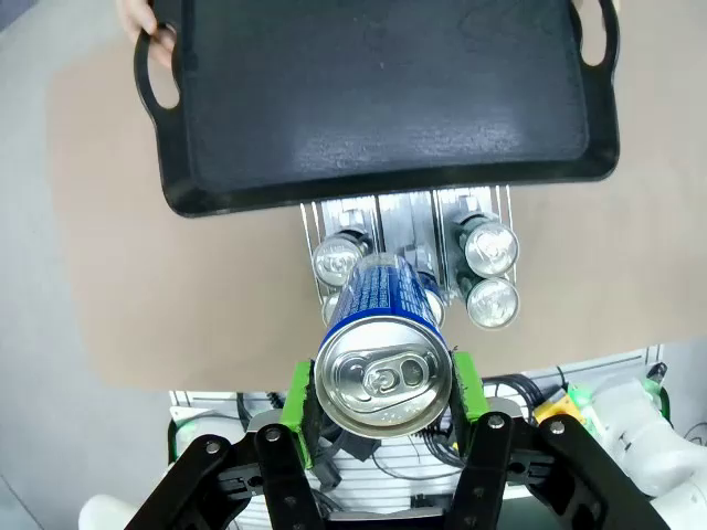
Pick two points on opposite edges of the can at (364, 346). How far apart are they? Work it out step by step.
Real span ≈ 4.2 cm
Edge pixels: (320, 346), (445, 346)
Apparent span = 445 - 320 = 125 px
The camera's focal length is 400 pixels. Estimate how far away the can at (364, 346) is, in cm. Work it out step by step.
Depth = focal length · real span / apparent span = 400 · 4.2 / 125 = 13.4 cm
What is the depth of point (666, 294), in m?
0.471
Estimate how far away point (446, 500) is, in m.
0.747
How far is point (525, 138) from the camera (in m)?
0.303
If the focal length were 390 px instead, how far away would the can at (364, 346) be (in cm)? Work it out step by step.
Depth = focal length · real span / apparent span = 390 · 4.2 / 125 = 13.1 cm
